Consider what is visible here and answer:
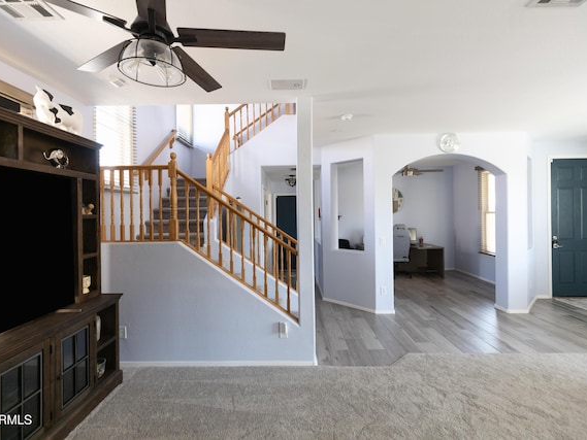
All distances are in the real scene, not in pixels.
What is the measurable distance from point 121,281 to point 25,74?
77.3 inches

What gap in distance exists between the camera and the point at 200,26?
6.43 feet

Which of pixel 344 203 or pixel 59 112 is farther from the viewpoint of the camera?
pixel 344 203

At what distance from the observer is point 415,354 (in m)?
3.29

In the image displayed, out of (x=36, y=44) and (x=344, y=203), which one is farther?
(x=344, y=203)

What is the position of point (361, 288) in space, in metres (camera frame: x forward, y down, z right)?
(4.90, 1.06, 1.05)

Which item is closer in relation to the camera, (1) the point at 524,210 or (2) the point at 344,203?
(1) the point at 524,210

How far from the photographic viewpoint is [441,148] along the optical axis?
15.2ft

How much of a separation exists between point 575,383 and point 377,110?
10.3 feet

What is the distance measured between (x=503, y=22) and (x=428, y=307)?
4.06 meters

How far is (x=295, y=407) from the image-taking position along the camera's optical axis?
2.40m

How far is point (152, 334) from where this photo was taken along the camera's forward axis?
310 cm

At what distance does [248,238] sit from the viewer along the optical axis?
17.9ft

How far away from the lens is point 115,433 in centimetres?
213

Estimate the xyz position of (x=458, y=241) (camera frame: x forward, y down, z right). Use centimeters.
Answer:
(778, 53, 404)

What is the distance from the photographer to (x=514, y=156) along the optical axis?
4.65 meters

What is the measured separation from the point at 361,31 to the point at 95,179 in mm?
2382

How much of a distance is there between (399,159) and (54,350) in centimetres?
450

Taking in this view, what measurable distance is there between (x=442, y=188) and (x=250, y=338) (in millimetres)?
6735

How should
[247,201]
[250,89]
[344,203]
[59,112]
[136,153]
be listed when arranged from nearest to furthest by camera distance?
[59,112] < [250,89] < [136,153] < [247,201] < [344,203]

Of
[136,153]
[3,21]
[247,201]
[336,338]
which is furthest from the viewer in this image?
[247,201]

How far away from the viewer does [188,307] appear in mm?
3090

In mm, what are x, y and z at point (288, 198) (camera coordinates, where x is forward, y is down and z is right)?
(8866, -612, -153)
